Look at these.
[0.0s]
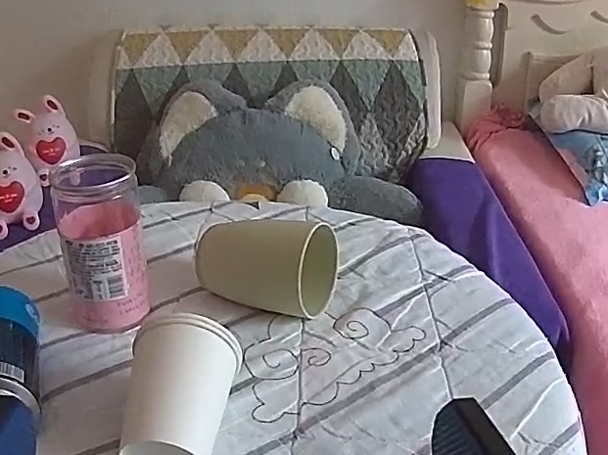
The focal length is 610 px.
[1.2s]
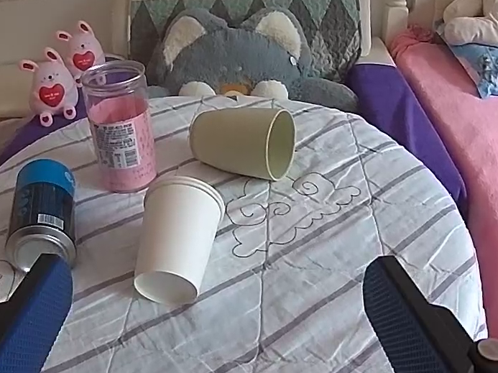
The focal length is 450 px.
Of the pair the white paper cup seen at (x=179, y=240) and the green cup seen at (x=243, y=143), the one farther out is the green cup.
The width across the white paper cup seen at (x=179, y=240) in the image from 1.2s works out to 0.06 m.
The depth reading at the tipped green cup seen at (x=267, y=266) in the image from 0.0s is 0.48 m.
